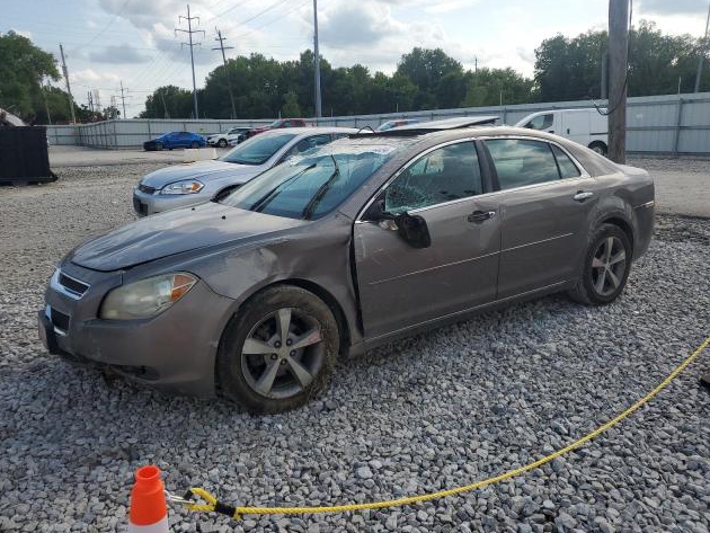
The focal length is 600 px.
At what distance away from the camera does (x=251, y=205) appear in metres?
4.07

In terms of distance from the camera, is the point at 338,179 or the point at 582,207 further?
the point at 582,207

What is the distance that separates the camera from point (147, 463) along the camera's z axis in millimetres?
2905

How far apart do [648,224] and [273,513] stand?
4.25 metres

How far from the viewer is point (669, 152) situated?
81.8 ft

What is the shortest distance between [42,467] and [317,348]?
1.48 meters

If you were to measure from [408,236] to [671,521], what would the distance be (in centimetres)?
194

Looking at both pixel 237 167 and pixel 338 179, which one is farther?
pixel 237 167

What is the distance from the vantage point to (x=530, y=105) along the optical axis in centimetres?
2999

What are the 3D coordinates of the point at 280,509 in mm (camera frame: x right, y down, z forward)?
(-322, 1045, 2565)

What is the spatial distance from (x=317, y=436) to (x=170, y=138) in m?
40.7

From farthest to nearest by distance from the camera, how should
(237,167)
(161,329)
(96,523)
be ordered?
(237,167), (161,329), (96,523)

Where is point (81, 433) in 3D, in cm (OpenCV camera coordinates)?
(-146, 89, 320)

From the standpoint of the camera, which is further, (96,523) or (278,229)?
(278,229)

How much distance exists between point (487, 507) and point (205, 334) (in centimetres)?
157

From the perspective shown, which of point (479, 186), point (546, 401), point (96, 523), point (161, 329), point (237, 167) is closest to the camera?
point (96, 523)

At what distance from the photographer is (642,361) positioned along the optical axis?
400cm

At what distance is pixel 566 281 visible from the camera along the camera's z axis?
470 centimetres

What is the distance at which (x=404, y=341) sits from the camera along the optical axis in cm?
438

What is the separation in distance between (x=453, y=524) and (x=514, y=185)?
257cm

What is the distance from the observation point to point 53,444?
3.09 meters

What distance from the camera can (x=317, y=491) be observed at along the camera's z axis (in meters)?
2.71

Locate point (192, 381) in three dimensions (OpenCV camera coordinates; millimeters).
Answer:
(-837, 591, 3071)
